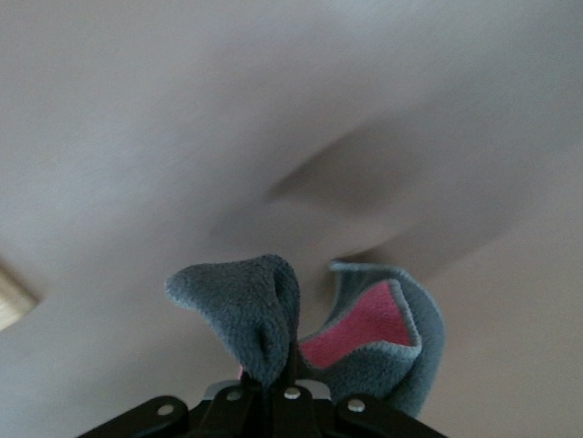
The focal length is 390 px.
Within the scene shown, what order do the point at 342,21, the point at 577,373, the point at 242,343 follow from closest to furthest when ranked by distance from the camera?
the point at 242,343 < the point at 342,21 < the point at 577,373

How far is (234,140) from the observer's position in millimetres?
249

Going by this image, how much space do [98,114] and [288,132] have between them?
4.94 inches

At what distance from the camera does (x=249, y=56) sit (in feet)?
0.740

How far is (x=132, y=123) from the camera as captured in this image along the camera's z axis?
253mm

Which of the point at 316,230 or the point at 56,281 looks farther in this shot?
the point at 56,281

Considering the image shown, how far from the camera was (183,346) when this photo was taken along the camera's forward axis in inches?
13.28

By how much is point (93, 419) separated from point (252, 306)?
378 mm

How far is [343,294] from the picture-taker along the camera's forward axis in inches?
10.90

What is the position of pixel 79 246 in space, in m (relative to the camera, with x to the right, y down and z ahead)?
(-0.166, 0.022, 0.304)

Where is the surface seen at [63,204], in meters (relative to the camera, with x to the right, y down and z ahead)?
(-0.170, -0.011, 0.289)

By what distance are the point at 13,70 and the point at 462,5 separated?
10.73 inches

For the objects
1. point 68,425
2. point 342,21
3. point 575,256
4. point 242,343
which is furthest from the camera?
point 68,425

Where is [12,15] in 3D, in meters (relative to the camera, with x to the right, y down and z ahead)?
(-0.167, -0.122, 0.234)

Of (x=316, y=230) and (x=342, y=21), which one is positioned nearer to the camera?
(x=342, y=21)

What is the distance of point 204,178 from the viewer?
26.4 centimetres

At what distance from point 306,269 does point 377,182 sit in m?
0.083

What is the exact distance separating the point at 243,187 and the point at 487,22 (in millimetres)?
171

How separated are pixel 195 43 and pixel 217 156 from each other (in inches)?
2.70

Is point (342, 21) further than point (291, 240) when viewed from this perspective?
No

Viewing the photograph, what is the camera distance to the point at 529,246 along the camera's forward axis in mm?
252

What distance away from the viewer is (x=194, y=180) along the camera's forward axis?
0.266 m

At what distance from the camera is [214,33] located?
22.2 cm
